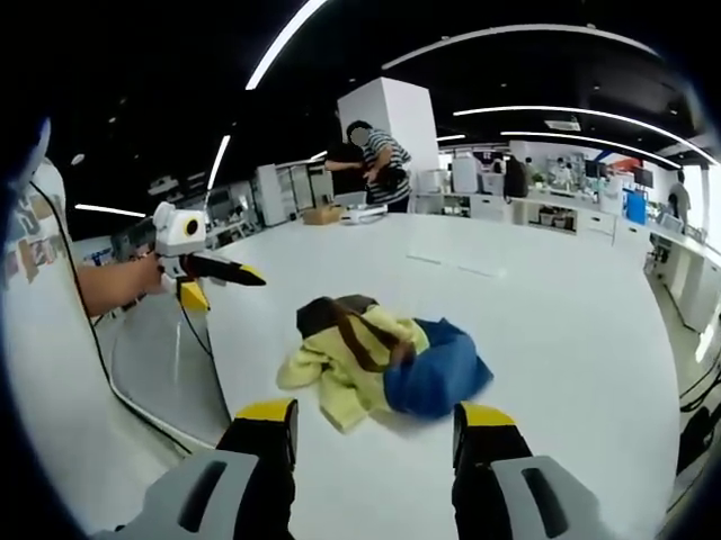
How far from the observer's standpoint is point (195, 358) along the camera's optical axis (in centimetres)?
37.1

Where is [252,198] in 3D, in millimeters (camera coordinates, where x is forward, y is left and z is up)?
(5127, 2915, 2344)

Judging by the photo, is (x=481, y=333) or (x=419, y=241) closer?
(x=481, y=333)

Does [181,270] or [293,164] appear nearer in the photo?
[181,270]

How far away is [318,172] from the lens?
5.22m

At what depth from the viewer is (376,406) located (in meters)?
0.24

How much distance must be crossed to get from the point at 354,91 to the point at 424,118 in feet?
3.67

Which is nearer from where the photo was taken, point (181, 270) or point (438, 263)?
point (181, 270)

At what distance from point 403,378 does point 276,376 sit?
194mm

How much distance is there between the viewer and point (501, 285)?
457 millimetres

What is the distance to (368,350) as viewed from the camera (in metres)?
0.30

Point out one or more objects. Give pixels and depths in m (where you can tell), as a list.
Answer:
- garment (377, 366)
- white table (563, 304): 0.351 m

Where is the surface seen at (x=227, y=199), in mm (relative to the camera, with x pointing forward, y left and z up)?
(4783, 3498, 2275)

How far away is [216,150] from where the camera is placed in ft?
12.04

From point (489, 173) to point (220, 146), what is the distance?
16.283 ft

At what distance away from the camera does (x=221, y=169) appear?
443.1cm

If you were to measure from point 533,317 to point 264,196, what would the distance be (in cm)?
605.0

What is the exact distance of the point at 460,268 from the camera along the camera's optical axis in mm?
565
